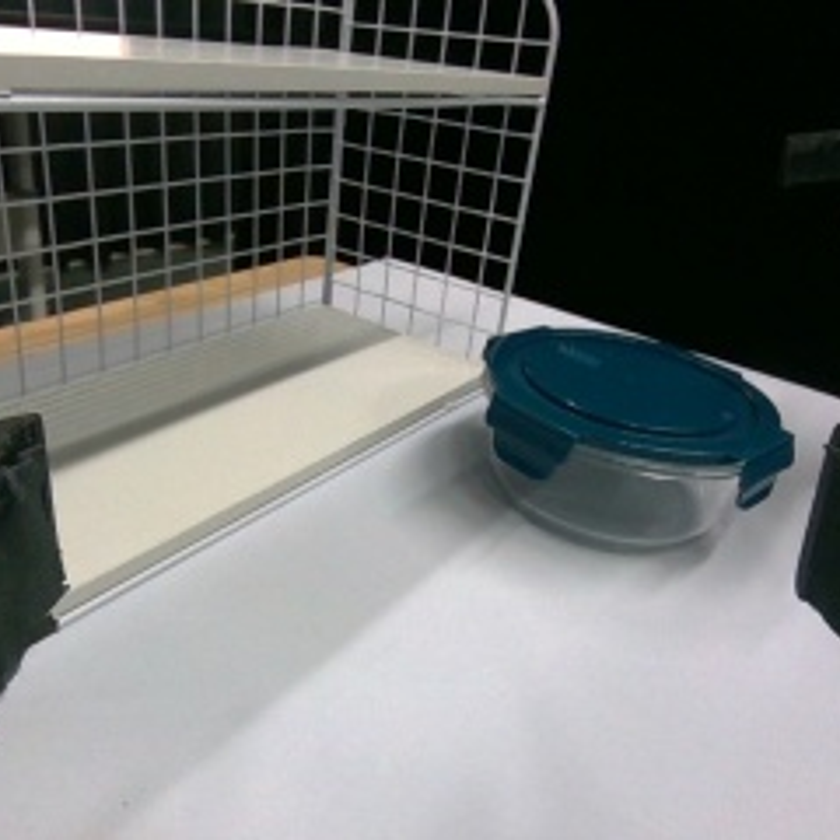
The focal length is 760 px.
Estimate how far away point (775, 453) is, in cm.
36.1
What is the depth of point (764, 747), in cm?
27.8
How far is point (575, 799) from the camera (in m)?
0.250
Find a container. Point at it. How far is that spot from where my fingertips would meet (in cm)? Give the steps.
Where the fingertips would meet: pixel (421, 470), depth ≈ 11.4 cm
Container: pixel (635, 432), depth ≈ 35.0 cm
Ahead = object depth - fingertip depth = 35.0 - 11.4 = 23.6 cm
Right of the fingertips ≈ 11.8 cm
Down from the fingertips ≈ -0.2 cm
Total distance = sqrt(ahead^2 + right^2 + down^2) = sqrt(23.6^2 + 11.8^2 + (-0.2)^2) = 26.4 cm
